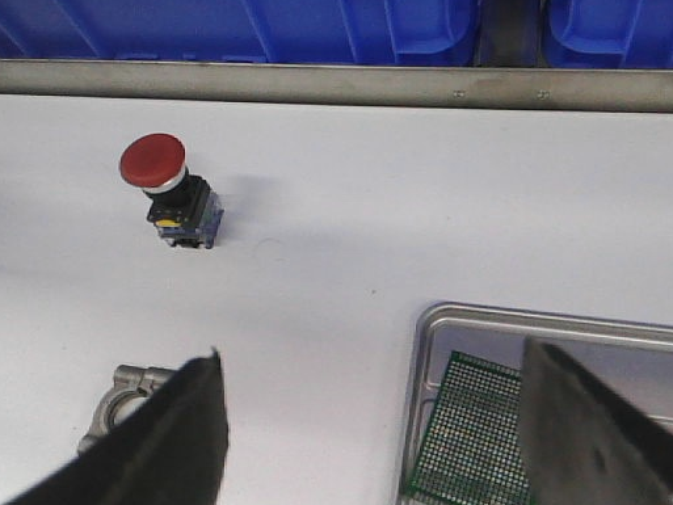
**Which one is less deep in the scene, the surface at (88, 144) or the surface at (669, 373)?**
the surface at (669, 373)

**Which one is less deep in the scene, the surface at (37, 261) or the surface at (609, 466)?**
the surface at (609, 466)

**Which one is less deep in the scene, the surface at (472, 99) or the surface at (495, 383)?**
the surface at (495, 383)

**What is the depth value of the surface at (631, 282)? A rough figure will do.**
36 cm

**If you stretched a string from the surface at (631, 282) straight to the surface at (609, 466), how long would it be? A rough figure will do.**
31 cm

